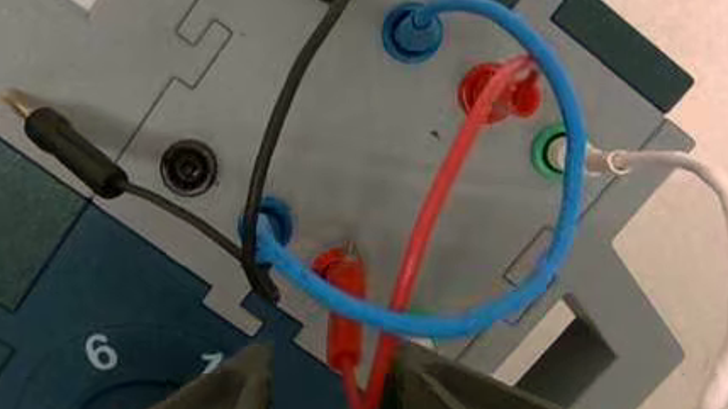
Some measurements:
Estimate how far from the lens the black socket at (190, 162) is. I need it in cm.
17.5 cm
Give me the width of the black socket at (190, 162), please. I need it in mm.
14 mm
